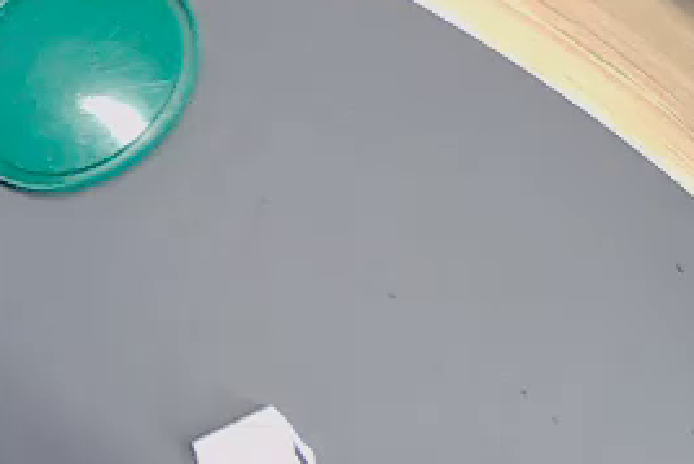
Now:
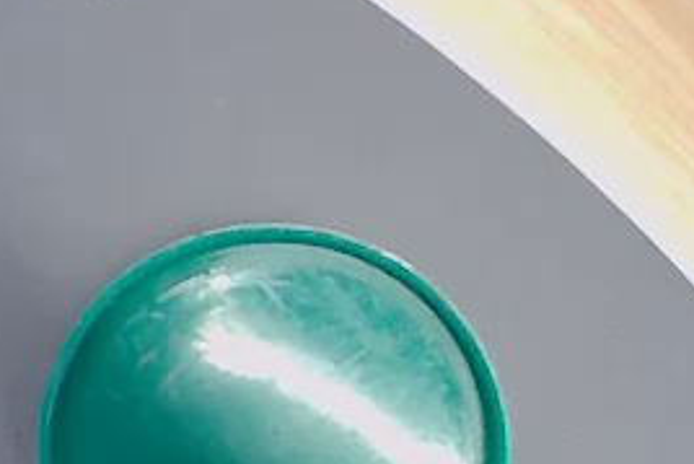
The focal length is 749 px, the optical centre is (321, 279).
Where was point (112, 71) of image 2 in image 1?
out of view
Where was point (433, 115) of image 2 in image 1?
out of view
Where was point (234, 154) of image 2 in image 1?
out of view
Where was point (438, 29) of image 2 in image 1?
out of view
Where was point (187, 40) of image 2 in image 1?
out of view
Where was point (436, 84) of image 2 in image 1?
out of view
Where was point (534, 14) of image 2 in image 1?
out of view
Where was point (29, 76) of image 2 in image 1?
out of view
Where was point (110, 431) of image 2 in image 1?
out of view
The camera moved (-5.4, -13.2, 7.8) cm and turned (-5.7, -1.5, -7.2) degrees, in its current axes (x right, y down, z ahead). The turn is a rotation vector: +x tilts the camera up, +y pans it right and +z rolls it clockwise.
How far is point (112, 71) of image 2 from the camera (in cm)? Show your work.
Match in image 1: out of view, so can't triangulate
Depth ≈ 13.7 cm
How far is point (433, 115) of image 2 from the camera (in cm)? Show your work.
Match in image 1: out of view, so can't triangulate
Depth ≈ 14.0 cm
